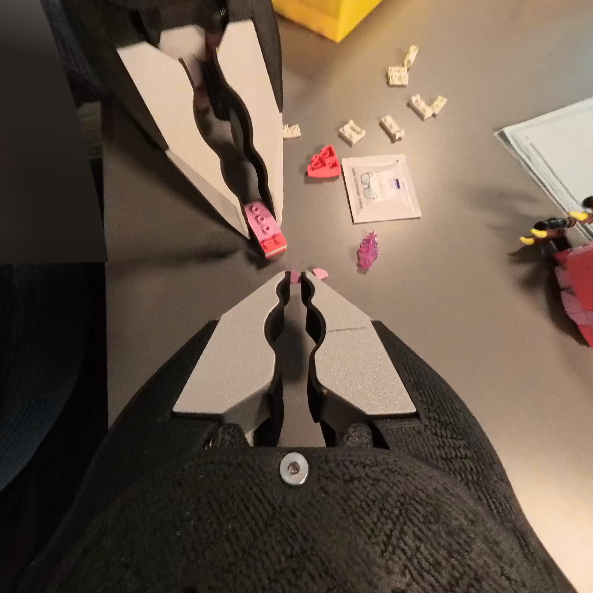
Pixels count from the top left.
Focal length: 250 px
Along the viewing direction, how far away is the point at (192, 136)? about 5.1 in
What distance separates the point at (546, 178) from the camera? about 7.5 in
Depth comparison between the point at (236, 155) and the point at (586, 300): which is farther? the point at (236, 155)
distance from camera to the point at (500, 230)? about 7.0 in
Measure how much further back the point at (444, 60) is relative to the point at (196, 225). about 2.2 in
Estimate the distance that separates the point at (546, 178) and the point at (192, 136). about 10.0 in
